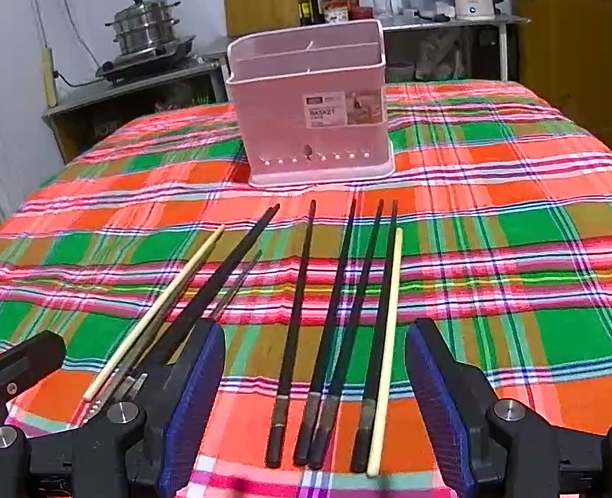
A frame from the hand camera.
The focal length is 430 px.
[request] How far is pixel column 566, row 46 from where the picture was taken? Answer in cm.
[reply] 133.2 cm
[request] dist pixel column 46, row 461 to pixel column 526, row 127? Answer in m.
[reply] 0.503 m
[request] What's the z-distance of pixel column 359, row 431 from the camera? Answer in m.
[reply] 0.189 m
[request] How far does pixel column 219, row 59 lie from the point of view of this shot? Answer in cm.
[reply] 133.3 cm
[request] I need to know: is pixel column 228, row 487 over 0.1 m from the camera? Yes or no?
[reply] yes
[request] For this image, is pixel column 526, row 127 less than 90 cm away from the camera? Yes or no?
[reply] yes
